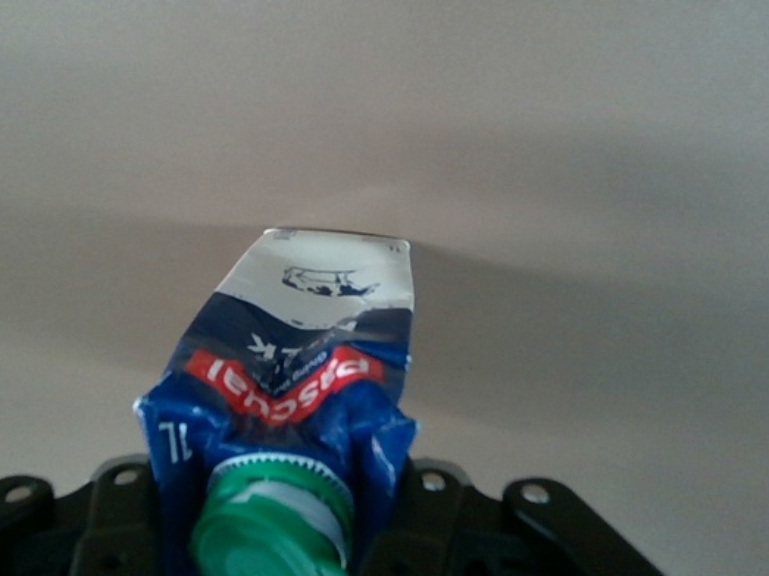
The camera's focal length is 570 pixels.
Input: Am I, at my fingertips, closer than 1.5 cm to the green cap at x=277, y=510?
Output: no
